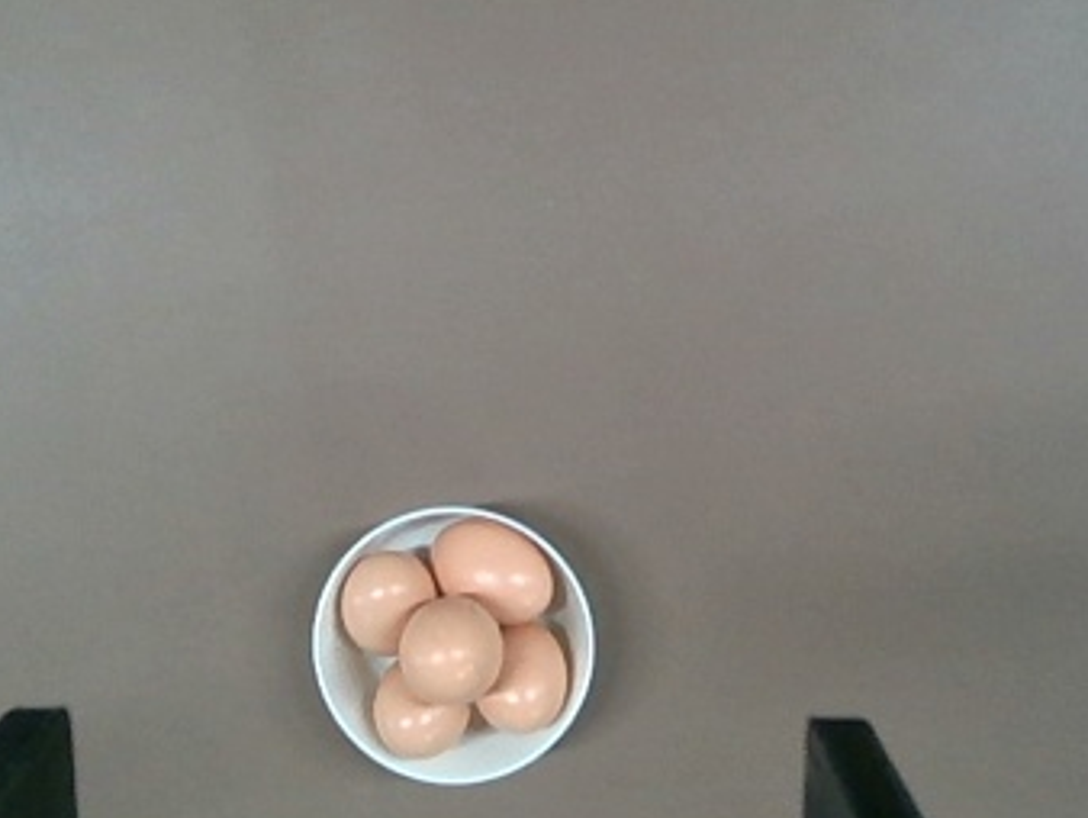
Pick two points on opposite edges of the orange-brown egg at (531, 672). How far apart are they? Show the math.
Physical span ≈ 4.3 cm
Edges: (512, 729), (546, 628)
Span in the image = √((546 - 512)² + (729 - 628)²) = 107 px
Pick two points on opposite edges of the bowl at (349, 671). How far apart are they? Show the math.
Physical span ≈ 12.1 cm
Edges: (313, 645), (593, 645)
Span in the image = 593 - 313 = 280 px
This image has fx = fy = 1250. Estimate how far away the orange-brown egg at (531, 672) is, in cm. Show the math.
Distance from the camera = focal length × physical span / span in the image = 1250 × 4.3 / 107 = 50.2 cm
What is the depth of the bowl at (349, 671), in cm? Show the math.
Distance from the camera = focal length × physical span / span in the image = 1250 × 12.1 / 280 = 54.0 cm
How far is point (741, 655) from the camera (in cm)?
57.1
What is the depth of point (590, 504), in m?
0.57
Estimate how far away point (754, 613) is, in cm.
57.0
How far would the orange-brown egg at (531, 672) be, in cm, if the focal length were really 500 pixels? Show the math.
Distance from the camera = focal length × physical span / span in the image = 500 × 4.3 / 107 = 20.1 cm
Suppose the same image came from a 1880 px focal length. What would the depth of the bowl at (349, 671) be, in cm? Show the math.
Distance from the camera = focal length × physical span / span in the image = 1880 × 12.1 / 280 = 81.2 cm
